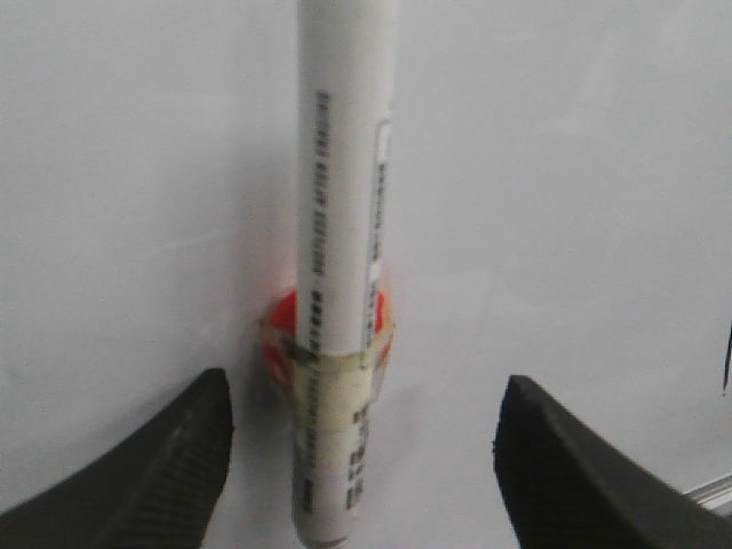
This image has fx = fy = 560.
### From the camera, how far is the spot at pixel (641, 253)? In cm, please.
about 16.9 cm

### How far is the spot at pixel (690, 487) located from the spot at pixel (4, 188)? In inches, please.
about 10.2 in

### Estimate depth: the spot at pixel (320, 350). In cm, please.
about 10.0 cm

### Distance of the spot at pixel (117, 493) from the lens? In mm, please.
about 70 mm

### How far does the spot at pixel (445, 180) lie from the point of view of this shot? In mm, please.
about 130 mm

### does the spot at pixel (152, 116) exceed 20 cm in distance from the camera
no

